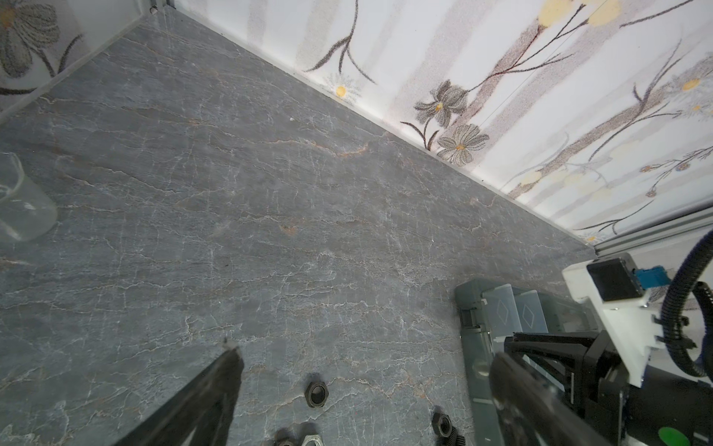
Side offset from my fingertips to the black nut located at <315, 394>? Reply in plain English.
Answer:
Probably 1.9 inches to the left.
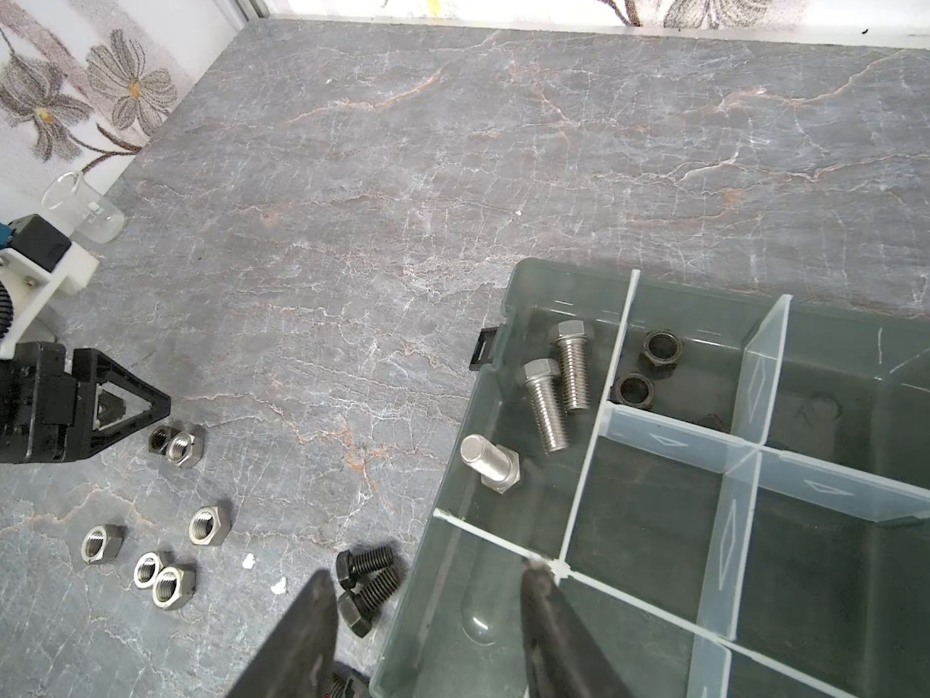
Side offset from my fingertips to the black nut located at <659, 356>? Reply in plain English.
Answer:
Probably 5.6 inches to the right.
